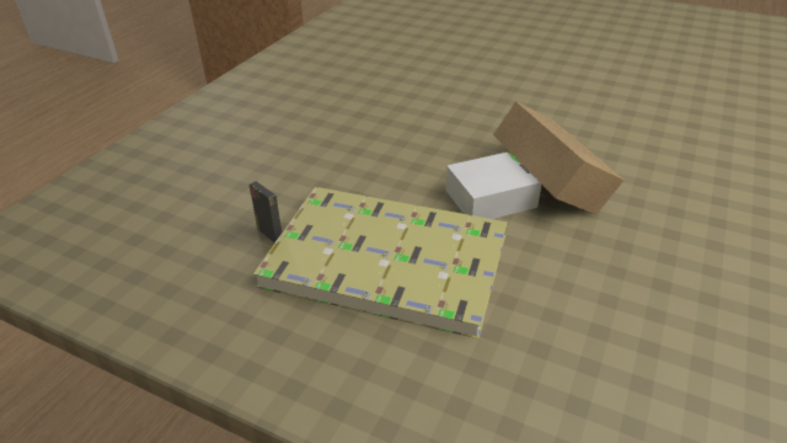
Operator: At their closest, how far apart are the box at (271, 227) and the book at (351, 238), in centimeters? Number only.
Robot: 0.5
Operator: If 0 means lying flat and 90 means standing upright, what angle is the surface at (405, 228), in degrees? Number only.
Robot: 0
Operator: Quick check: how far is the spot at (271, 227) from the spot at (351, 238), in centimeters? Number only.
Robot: 8.6
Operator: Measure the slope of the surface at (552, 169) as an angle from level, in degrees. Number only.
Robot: 57
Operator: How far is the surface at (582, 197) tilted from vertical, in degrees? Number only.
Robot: 0
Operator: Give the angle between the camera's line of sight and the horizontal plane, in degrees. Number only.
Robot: 39
